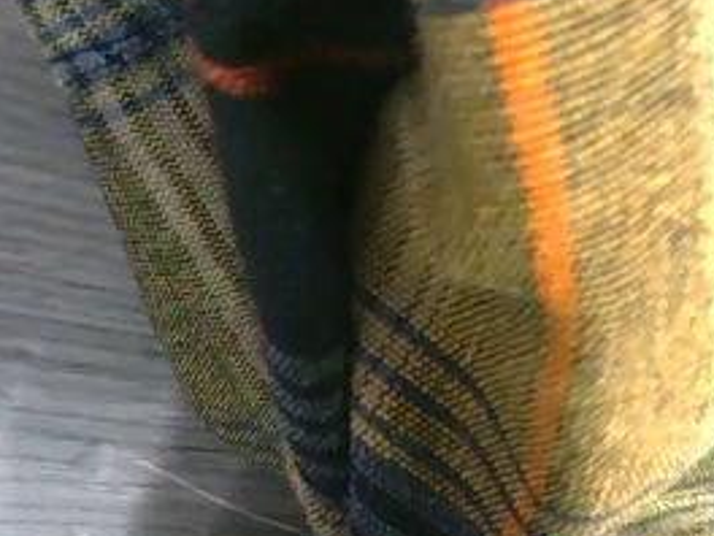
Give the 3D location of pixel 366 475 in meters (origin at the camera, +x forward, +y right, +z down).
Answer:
(0.093, 0.001, 0.018)

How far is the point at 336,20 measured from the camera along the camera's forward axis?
0.085 metres

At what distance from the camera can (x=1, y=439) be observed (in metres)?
0.149

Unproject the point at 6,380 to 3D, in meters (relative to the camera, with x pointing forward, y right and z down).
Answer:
(0.145, -0.047, 0.015)

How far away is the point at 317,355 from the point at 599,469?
0.085 ft

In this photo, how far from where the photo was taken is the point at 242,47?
8.7 cm

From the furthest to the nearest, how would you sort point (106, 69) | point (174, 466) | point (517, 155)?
point (174, 466), point (106, 69), point (517, 155)

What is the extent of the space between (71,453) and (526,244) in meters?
0.096

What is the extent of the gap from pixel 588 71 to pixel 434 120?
12 mm

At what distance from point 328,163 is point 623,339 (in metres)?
0.028

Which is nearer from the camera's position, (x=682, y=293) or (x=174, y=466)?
(x=682, y=293)

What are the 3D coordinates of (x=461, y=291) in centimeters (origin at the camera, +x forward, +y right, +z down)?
(8.3, 0.8, 0.2)

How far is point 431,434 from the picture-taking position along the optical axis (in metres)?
0.088

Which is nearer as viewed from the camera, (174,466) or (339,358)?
(339,358)

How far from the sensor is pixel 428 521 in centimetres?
9.2

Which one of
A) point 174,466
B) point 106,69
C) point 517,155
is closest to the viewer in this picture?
point 517,155

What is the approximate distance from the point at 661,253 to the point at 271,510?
10.9 cm

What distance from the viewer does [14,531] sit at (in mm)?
156

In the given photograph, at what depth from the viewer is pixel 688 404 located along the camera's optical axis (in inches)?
3.44

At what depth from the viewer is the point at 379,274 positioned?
0.089m

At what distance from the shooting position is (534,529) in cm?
8.9
